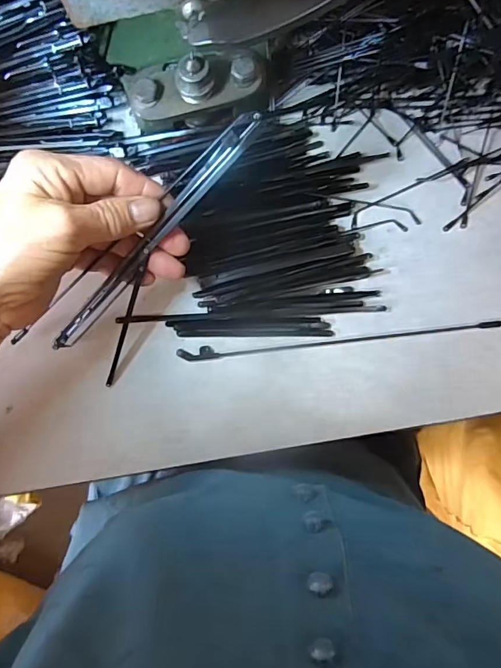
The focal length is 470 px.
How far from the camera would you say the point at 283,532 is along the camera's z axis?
0.778ft

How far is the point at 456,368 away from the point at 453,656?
16.2cm

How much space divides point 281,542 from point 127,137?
0.259 meters

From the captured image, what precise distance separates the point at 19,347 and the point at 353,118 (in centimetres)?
26.5

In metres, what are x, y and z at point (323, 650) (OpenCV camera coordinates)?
(0.026, 0.116, 0.189)

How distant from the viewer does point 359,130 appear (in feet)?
1.006

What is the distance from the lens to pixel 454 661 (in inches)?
7.59

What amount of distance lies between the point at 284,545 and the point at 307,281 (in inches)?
5.99

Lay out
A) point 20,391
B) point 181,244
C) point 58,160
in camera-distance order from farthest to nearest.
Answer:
point 20,391 > point 181,244 > point 58,160

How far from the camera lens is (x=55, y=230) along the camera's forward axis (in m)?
0.194

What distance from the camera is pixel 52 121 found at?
289mm

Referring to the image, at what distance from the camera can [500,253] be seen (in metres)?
0.312

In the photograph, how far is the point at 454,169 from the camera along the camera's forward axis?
310 millimetres

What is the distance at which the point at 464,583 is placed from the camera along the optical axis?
0.737ft

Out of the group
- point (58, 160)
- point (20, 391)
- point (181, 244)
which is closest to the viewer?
point (58, 160)

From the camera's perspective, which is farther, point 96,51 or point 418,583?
point 96,51

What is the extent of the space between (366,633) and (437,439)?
84.3 cm

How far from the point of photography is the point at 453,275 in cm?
31.3

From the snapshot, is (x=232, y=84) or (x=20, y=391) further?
(x=20, y=391)

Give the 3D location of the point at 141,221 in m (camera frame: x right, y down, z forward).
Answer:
(-0.056, -0.059, 0.231)

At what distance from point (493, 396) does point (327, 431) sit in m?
0.104

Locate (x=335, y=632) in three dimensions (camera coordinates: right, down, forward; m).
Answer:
(0.031, 0.114, 0.196)
